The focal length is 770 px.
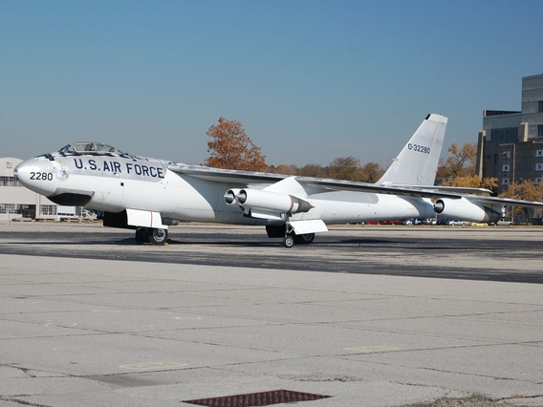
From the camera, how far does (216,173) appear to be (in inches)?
1275

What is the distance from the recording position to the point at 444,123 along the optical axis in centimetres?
4018

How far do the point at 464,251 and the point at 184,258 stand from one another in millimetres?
12890

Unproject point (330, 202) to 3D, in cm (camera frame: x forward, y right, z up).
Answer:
(3564, 271, 7)

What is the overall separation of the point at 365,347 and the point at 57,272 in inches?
424

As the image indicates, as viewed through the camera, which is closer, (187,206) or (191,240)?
(187,206)

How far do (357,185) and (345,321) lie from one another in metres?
23.0

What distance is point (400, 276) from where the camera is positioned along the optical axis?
1844cm

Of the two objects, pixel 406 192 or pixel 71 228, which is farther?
pixel 71 228

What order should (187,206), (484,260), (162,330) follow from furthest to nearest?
(187,206)
(484,260)
(162,330)

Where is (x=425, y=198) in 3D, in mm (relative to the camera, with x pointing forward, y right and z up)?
(37626, 7506, 256)

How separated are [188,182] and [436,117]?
46.7ft

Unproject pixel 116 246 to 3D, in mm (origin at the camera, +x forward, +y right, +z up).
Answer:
(30109, -6084, -1704)

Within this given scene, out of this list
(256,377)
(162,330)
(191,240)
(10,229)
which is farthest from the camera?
(10,229)

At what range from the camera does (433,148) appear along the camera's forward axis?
39796mm

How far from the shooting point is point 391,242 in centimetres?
3989

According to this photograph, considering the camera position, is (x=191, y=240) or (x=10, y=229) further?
(x=10, y=229)

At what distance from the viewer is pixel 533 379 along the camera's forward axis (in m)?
7.16

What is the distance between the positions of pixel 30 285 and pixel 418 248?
21433mm

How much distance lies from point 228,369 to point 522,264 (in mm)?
18351

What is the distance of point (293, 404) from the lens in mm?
6125

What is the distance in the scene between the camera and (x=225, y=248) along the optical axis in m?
30.1

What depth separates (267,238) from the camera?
43127 millimetres
